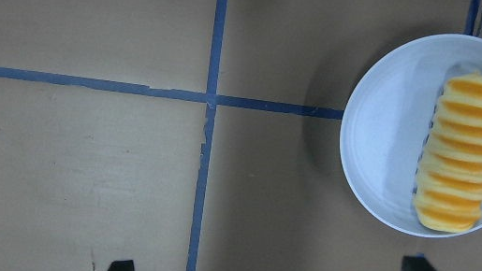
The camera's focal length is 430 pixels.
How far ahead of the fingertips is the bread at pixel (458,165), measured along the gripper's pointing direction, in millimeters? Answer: Something like 241 millimeters.
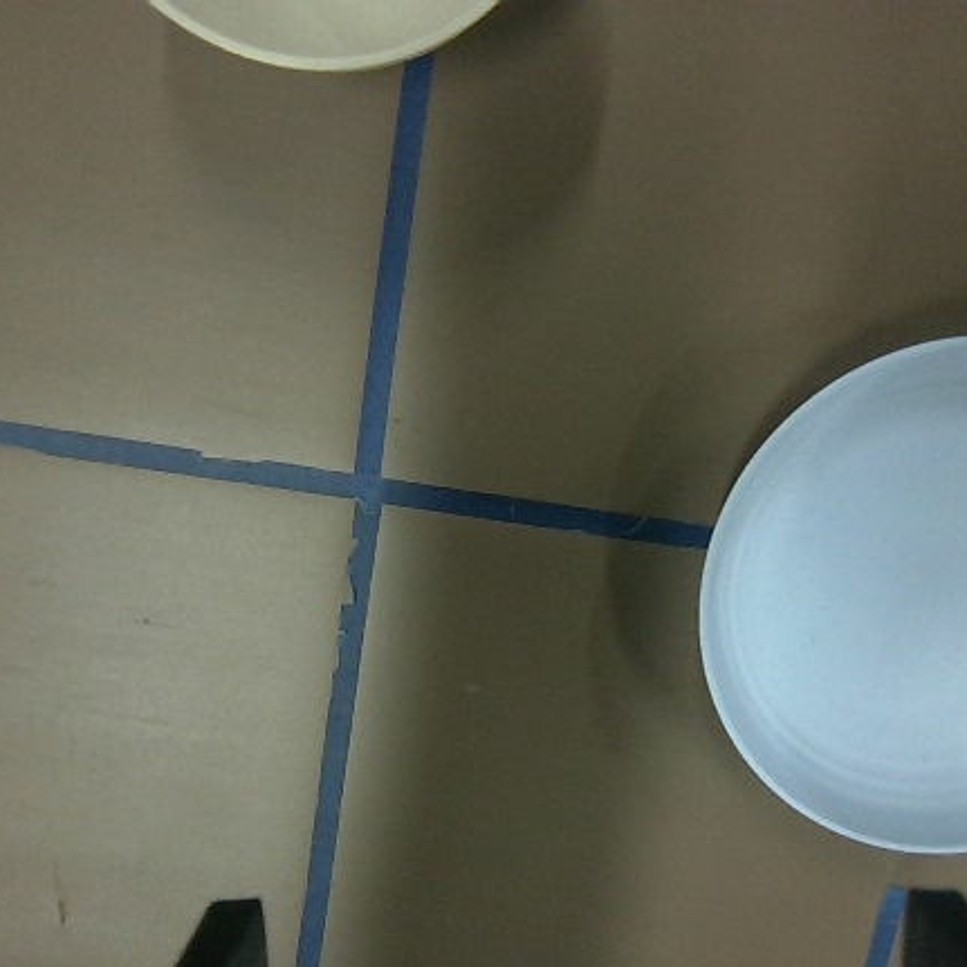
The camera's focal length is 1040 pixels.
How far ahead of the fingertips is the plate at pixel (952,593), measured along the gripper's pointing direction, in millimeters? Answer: Something like 258 millimeters.
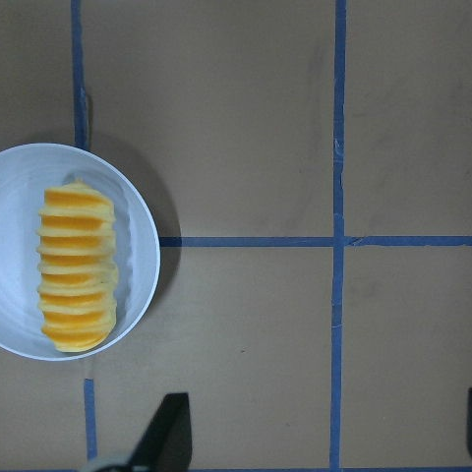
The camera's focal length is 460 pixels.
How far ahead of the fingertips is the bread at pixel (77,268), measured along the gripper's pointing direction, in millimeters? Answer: Something like 239 millimeters.
